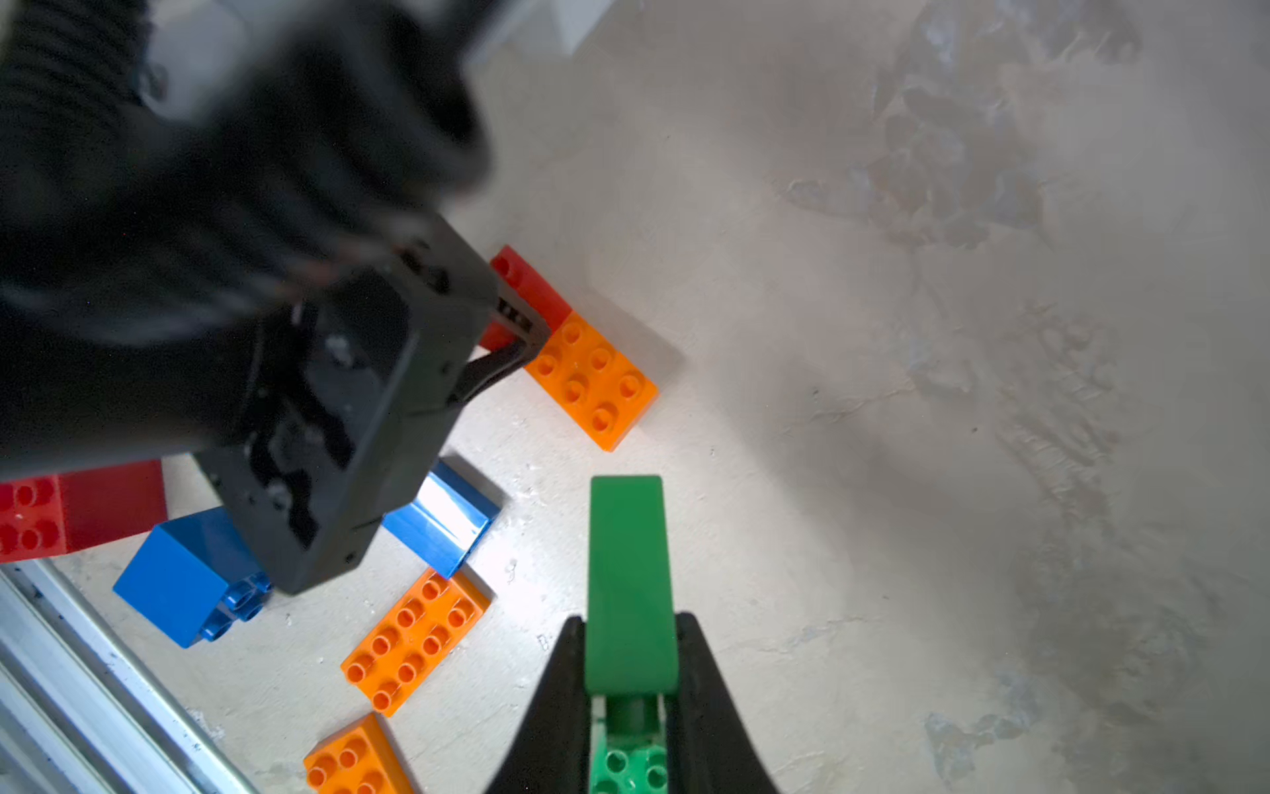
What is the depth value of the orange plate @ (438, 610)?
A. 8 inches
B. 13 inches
A.
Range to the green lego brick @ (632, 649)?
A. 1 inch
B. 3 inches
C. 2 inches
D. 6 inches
B.
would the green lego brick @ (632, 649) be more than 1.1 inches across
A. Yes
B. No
B.
